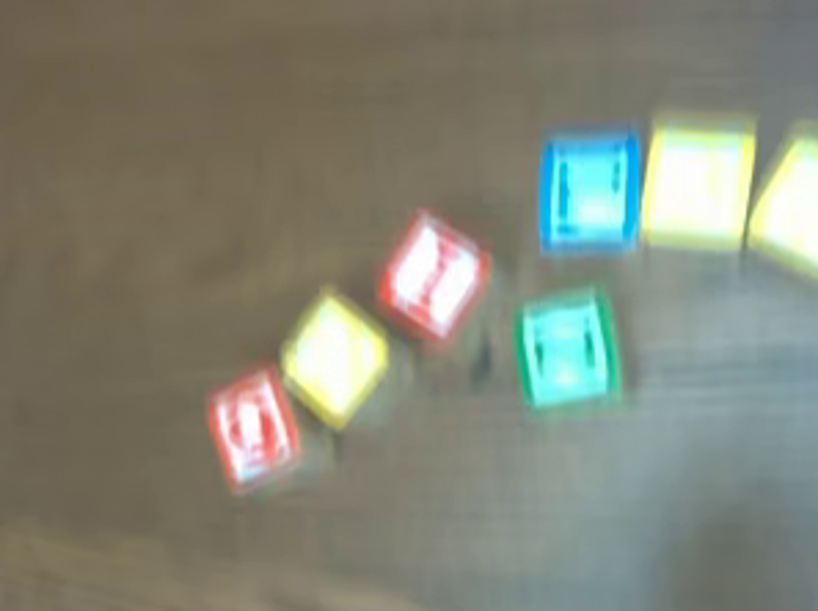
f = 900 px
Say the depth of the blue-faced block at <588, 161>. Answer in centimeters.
about 27.1 cm
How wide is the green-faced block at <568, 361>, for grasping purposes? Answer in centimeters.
about 2.9 cm
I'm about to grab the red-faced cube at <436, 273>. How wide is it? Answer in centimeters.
about 3.1 cm
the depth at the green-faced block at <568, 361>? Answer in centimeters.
about 26.8 cm
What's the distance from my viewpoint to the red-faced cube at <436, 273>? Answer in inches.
about 11.3 in
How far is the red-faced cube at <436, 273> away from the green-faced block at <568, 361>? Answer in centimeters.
about 5.2 cm
